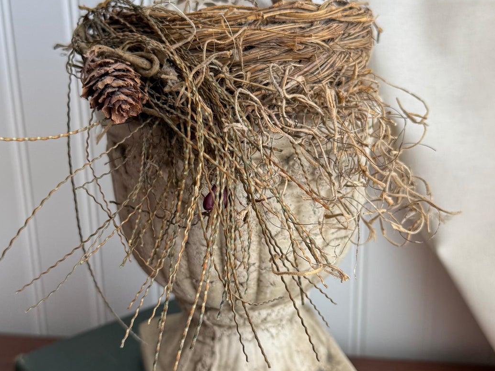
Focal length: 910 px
Actual length of the pine cone seen at (111, 86), please.
3.5 cm
What would you say the width of the bird nest seen at (247, 132) is?
16.6 cm
Checking: how far is the bird nest seen at (247, 132) from my camera right now?
40.8 cm
Who's farther from the camera here, the pine cone seen at (111, 86) or the concrete urn seen at (226, 337)?
the concrete urn
